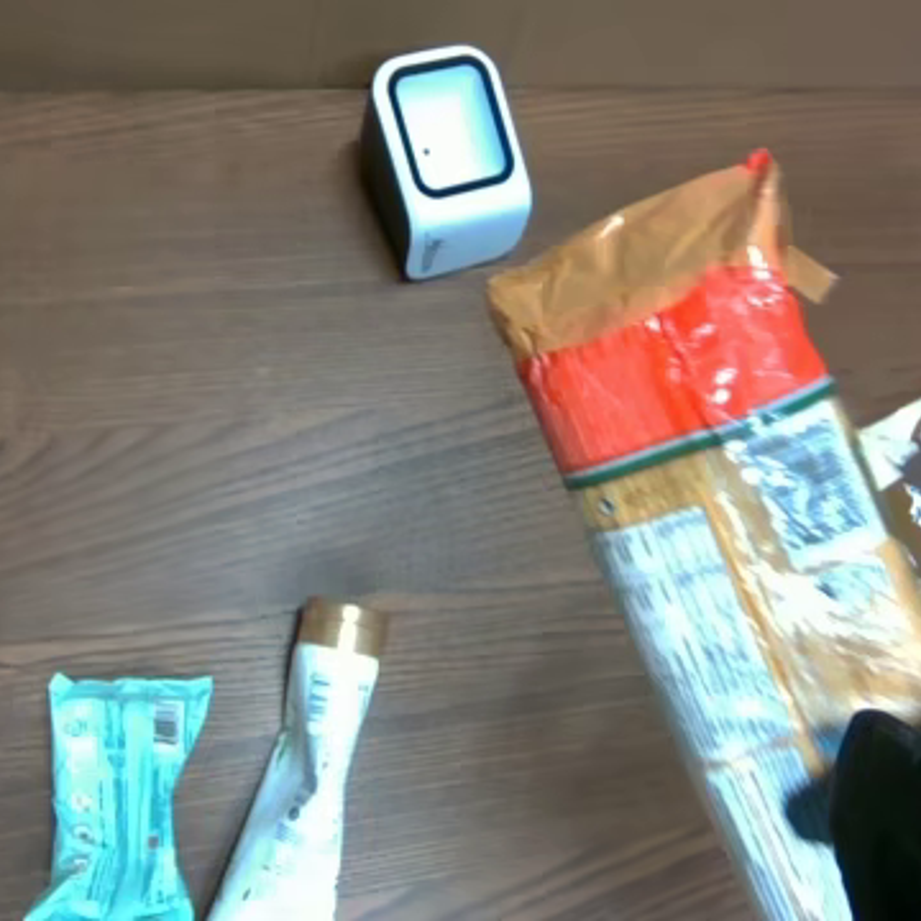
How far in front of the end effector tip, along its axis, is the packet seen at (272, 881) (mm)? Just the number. 218
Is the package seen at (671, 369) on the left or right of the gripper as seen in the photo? right
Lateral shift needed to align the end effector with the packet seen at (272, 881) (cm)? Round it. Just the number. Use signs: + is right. -6
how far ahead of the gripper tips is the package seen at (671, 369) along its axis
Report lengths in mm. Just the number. 164
